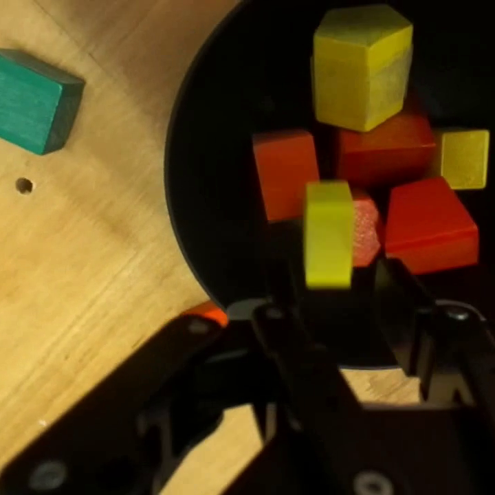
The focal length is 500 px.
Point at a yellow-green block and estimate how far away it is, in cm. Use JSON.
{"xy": [329, 217], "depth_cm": 19.2}
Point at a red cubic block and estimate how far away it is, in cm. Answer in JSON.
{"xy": [287, 167], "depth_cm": 22.3}
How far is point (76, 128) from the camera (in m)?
0.27
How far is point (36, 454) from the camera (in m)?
0.08
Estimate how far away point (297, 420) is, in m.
0.08
